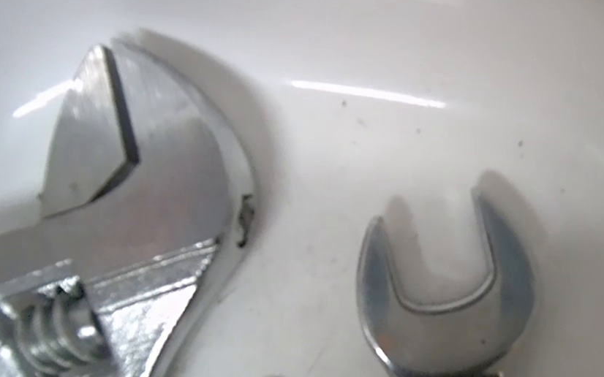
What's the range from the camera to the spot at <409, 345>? 7.7 cm
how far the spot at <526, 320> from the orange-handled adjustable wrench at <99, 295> 7.2 cm
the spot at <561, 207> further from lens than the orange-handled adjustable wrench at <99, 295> No
